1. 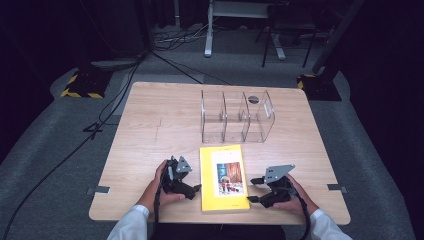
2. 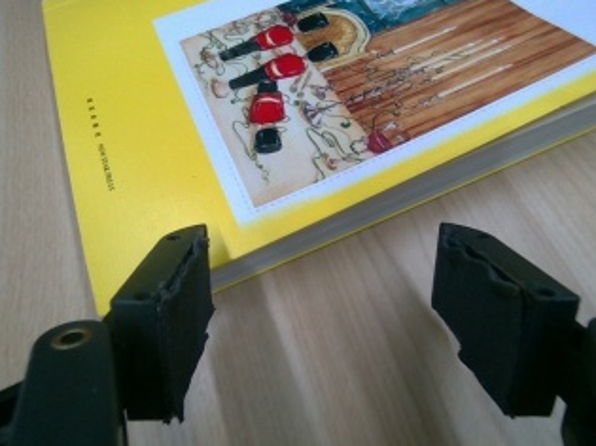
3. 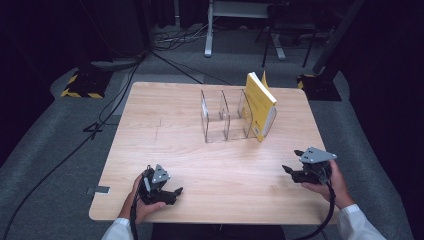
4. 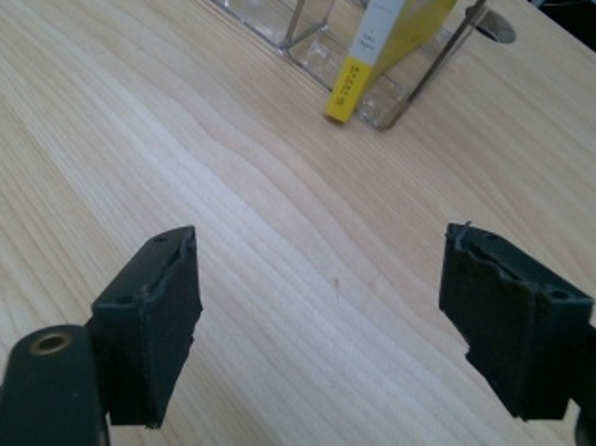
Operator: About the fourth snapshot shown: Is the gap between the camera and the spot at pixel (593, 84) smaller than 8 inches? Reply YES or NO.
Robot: NO
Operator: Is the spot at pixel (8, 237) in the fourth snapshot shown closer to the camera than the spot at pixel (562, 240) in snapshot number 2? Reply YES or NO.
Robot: NO
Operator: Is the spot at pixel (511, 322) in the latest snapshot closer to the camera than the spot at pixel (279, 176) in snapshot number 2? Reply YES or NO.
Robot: YES
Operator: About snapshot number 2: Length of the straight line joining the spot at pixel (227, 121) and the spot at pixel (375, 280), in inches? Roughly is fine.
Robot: 3 inches
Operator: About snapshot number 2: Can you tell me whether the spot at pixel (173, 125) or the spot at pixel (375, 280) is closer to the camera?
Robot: The spot at pixel (375, 280)
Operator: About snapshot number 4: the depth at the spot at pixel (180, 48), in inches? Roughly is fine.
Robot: 9 inches
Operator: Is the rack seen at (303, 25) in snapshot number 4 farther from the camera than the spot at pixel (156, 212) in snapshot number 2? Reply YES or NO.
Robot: YES
